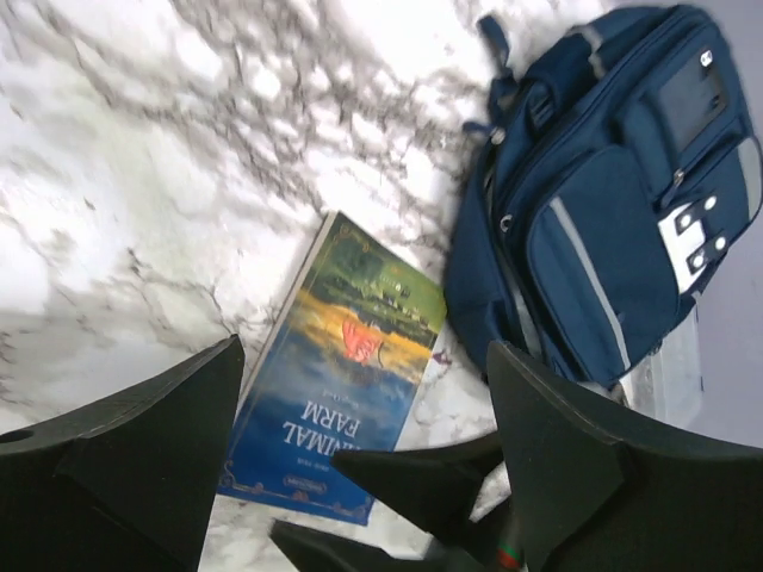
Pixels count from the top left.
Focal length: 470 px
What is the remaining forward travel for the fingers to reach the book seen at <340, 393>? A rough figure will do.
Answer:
9 centimeters
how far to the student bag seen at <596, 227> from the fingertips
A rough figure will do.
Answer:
36 centimeters
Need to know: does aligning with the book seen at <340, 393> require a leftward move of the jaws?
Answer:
yep
